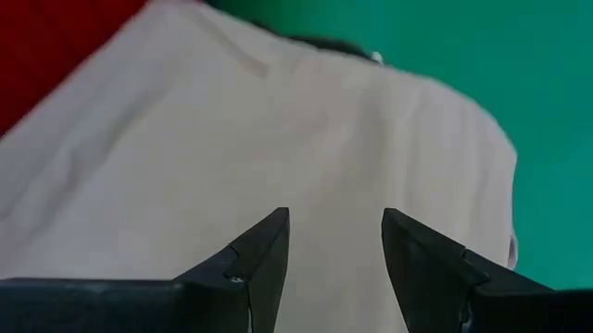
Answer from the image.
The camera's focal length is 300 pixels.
Input: Find the depth of the surface at column 69, row 139. Use millimeters.
Output: 177 mm
Input: Find the depth of the surface at column 283, row 271. Use millimeters.
Output: 97 mm
Input: Tell me how far it is between the surface at column 444, row 264 and the surface at column 63, row 145. Use millimeters.
Output: 207 mm
Input: Verify: the surface at column 378, row 221 has smaller depth from the camera than the surface at column 444, row 264. True or false?
Output: false
Input: Along the viewing direction, how far away is the surface at column 251, row 71? Use millimeters.
Output: 211 mm
